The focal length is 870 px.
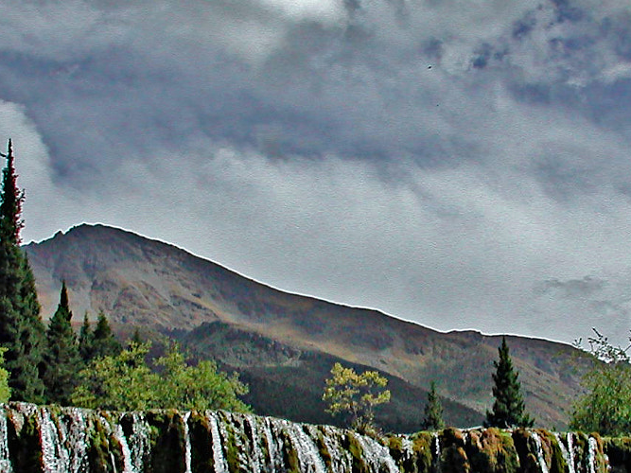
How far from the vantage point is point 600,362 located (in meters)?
65.0

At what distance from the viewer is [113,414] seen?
32.6 metres

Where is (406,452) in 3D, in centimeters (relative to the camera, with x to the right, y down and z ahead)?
(403, 959, 3762)

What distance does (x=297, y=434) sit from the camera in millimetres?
35055

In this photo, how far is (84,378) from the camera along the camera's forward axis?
263 feet

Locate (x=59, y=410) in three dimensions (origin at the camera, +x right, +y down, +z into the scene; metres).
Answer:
(-9.18, 6.38, 32.24)

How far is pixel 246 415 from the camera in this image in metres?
34.7

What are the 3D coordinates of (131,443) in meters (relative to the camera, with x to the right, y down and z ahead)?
(-6.51, 7.48, 31.50)

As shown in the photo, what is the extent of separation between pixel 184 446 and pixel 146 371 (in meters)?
49.5

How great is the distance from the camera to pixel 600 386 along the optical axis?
6365cm

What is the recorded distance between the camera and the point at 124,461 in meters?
30.7

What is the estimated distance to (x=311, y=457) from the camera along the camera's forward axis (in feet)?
114

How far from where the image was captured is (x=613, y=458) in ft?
132
